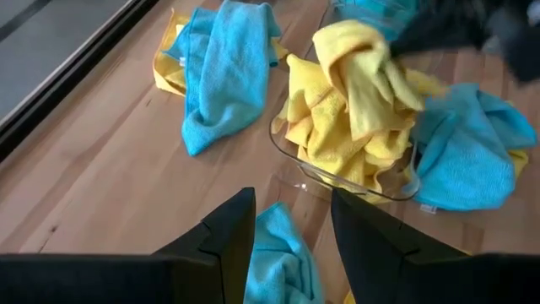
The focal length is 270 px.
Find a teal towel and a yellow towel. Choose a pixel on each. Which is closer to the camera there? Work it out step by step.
Teal towel: at (222, 42), depth ≈ 40.2 cm
Yellow towel: at (353, 104), depth ≈ 30.2 cm
Compare the depths: 30.2 < 40.2
Answer: yellow towel
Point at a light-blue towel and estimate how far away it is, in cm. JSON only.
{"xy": [471, 127], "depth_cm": 37.9}
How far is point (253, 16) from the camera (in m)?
0.400
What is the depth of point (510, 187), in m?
0.347
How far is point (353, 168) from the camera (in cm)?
34.7
